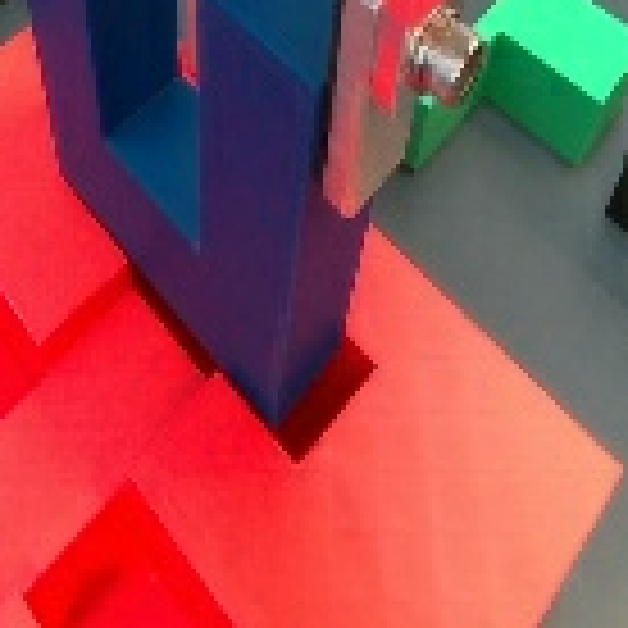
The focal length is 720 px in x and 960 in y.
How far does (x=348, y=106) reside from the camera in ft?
0.405

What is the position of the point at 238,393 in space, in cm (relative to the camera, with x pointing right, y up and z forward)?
(-2.2, -1.7, 20.7)

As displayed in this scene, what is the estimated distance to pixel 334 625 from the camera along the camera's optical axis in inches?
6.99

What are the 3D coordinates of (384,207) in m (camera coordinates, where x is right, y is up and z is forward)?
(0.030, 0.035, 0.309)

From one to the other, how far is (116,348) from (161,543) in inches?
1.87

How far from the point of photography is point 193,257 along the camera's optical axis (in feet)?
0.617

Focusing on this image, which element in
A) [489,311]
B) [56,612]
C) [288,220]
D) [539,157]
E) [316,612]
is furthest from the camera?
[539,157]

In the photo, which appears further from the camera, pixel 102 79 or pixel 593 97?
pixel 593 97

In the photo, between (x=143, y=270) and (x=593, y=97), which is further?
(x=593, y=97)

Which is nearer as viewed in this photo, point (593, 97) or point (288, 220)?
point (288, 220)

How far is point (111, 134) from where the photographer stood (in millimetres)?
197

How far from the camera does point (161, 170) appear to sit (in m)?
0.194

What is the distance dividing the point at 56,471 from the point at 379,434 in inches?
3.56

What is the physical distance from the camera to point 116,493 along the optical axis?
196 mm

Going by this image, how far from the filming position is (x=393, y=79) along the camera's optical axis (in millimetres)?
115

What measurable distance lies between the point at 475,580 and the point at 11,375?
6.37 inches

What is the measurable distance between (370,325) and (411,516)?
45 mm

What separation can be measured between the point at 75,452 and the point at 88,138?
0.068m

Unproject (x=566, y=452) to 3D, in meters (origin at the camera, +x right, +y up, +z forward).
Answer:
(0.068, -0.028, 0.204)

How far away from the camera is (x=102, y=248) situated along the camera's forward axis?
0.220m

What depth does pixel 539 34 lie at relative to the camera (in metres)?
0.322

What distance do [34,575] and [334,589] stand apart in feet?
0.256

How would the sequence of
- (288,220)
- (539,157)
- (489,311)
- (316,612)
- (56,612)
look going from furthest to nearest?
(539,157) → (489,311) → (56,612) → (316,612) → (288,220)
